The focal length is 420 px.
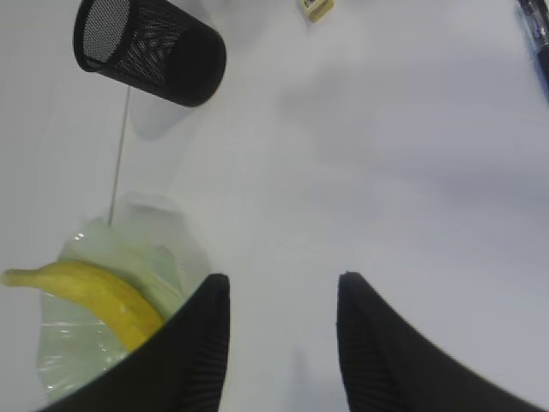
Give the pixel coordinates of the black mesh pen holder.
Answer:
(151, 47)

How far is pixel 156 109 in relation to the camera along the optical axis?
452mm

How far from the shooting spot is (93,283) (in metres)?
0.407

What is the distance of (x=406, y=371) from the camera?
72 mm

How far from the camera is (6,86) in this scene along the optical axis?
676mm

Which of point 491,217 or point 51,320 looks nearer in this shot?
point 491,217

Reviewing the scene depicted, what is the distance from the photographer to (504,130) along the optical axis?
0.830 ft

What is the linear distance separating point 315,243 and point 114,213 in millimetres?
262

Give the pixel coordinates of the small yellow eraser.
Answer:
(317,9)

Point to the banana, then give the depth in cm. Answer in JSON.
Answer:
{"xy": [87, 296], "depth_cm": 40.6}

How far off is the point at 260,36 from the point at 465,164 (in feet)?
0.697

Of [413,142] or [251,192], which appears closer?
[413,142]

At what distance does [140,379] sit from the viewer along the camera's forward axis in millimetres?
70

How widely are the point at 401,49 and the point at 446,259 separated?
14.8 centimetres

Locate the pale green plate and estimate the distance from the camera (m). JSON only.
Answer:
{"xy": [163, 250], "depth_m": 0.416}

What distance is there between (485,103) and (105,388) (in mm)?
263

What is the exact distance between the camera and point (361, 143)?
0.307 m

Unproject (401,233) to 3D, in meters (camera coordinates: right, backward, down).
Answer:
(0.084, -0.281, 0.028)

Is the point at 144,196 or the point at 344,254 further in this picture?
the point at 144,196

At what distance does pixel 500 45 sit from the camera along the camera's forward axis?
26.1 centimetres

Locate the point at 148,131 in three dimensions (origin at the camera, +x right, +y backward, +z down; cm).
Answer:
(-13.6, -45.6, -6.5)
